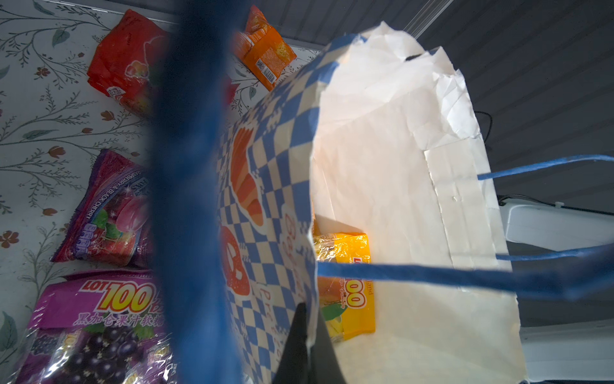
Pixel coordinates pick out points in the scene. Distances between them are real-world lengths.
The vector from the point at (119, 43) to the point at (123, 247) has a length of 271 millimetres.
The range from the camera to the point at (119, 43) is 309 millimetres.
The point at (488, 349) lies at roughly 216 millimetres from the camera.
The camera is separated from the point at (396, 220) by 262 millimetres.
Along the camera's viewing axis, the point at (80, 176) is 286 millimetres out.
